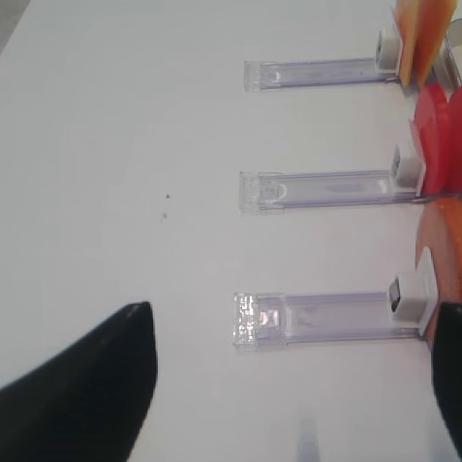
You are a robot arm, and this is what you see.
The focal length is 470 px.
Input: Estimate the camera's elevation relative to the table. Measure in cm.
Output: The camera is at 31.2 centimetres.
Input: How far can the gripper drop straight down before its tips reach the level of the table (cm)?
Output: The tips are 19.7 centimetres up.
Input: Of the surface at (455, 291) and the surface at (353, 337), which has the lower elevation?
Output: The surface at (353, 337) is lower.
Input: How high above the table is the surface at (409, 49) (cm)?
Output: Its height is 4.4 centimetres.
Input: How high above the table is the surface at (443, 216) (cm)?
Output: It's 9.3 centimetres up.
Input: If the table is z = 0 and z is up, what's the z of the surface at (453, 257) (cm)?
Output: It's 9.2 centimetres up.
